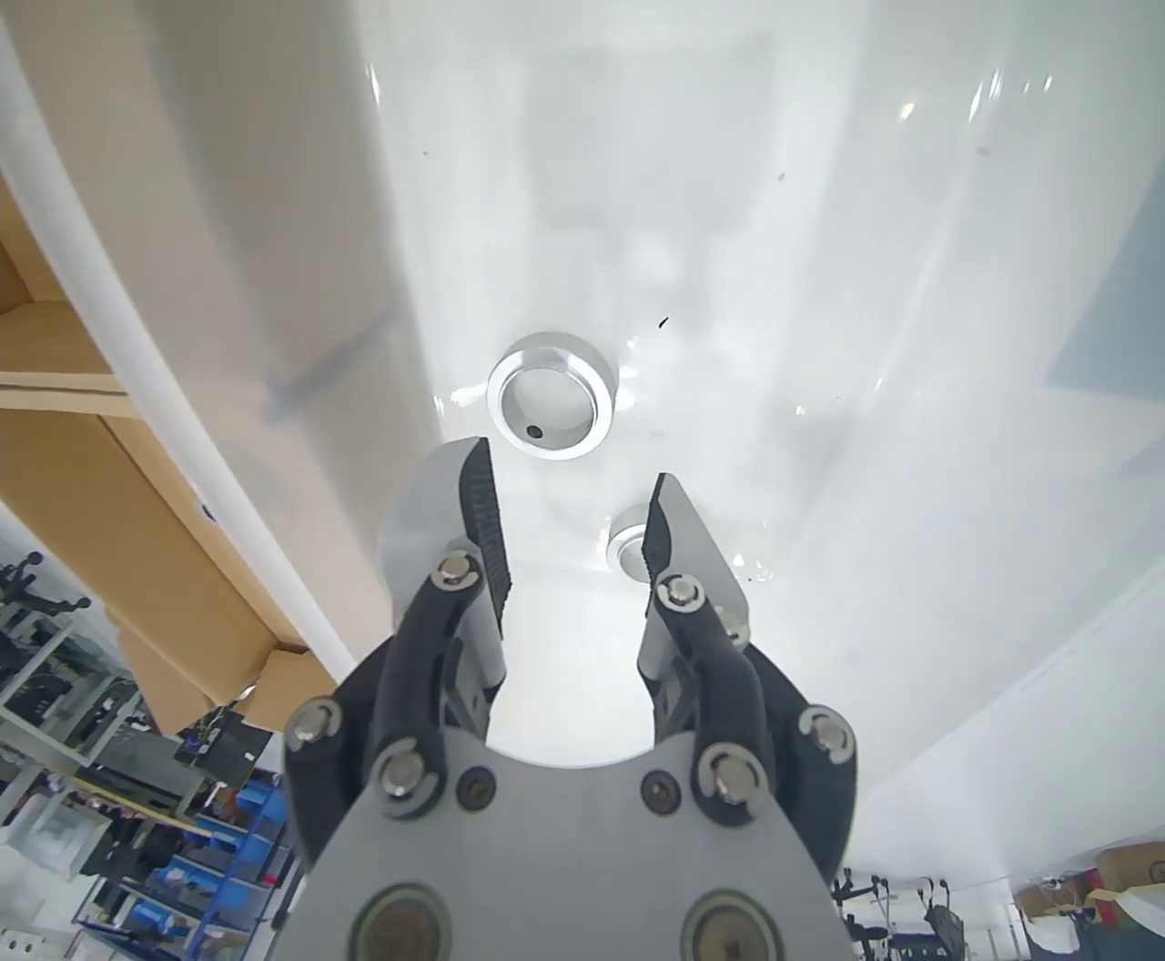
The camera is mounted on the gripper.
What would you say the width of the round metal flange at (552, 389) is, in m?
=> 0.048 m
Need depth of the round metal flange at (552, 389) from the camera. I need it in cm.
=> 17.4 cm
